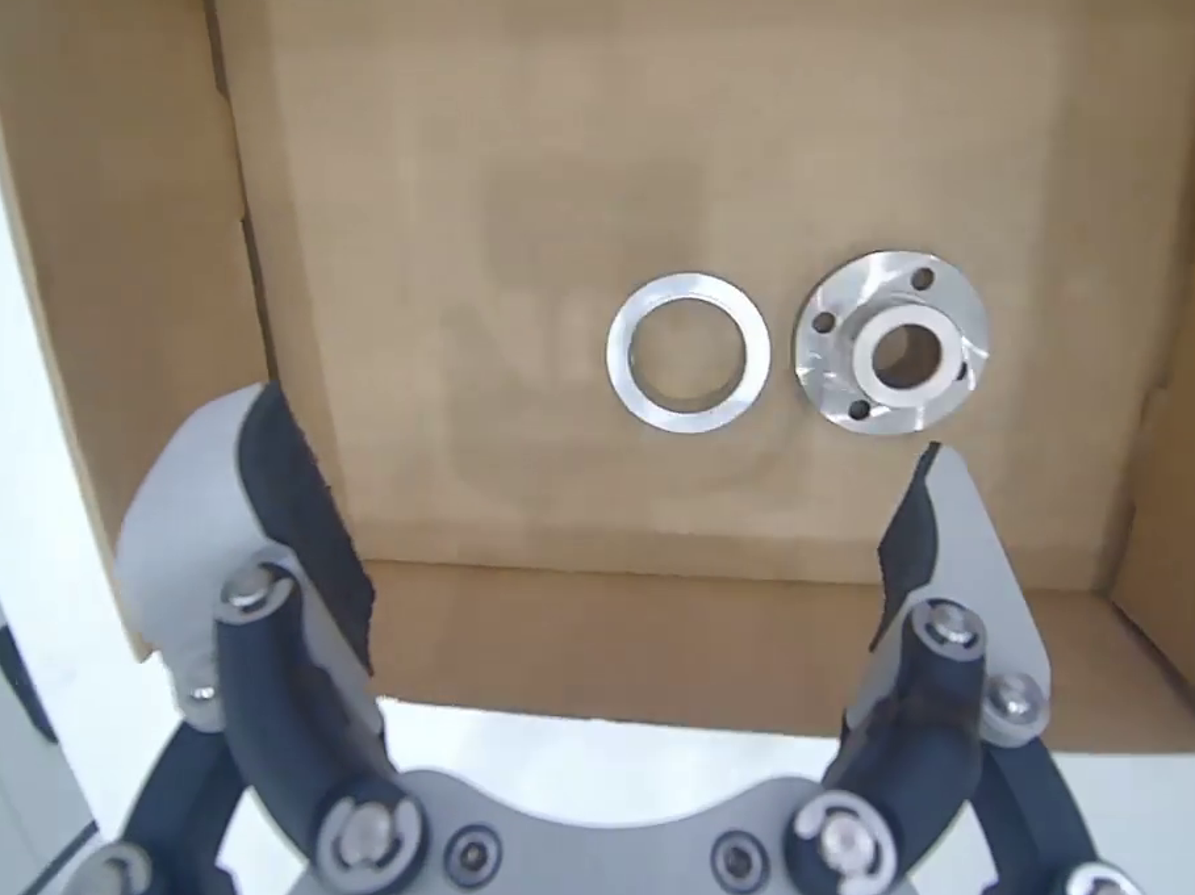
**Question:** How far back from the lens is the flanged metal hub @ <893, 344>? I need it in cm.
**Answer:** 18.5

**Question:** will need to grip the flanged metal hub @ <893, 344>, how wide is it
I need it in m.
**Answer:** 0.057

